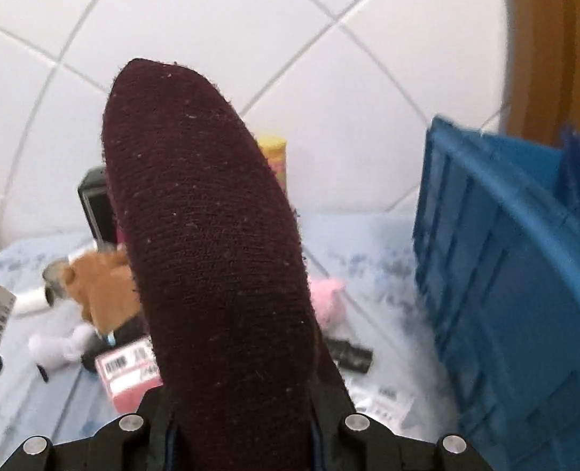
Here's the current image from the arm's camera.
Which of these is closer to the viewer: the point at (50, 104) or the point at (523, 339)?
the point at (523, 339)
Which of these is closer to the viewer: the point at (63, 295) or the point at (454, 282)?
the point at (454, 282)
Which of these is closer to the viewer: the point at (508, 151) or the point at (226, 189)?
the point at (226, 189)
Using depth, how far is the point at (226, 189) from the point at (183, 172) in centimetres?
1.1 cm
